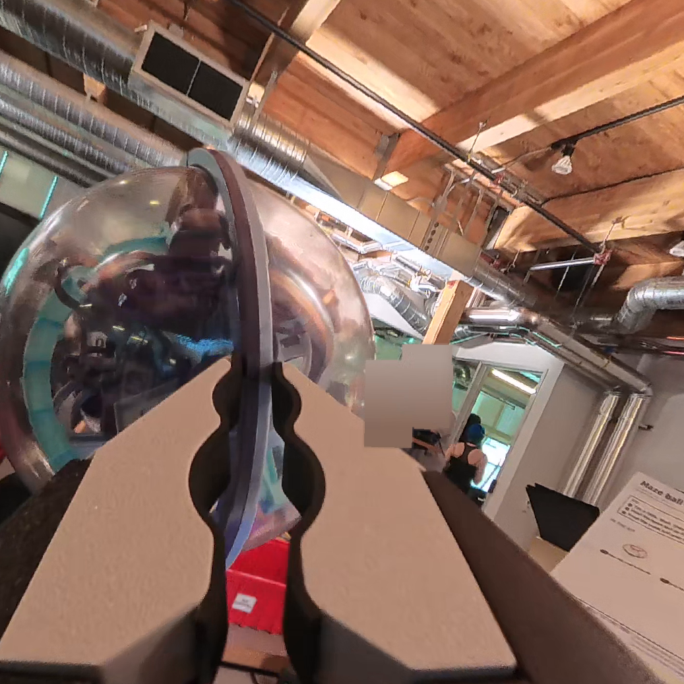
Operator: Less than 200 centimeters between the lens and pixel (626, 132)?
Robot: no
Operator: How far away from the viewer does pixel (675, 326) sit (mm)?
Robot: 4877 millimeters
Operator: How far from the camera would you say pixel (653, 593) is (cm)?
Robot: 64.2 centimeters
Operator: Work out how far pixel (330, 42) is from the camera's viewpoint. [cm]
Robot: 392.0 centimeters
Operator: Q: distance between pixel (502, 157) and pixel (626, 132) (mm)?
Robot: 898 millimeters
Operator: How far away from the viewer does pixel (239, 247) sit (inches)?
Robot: 5.7 inches
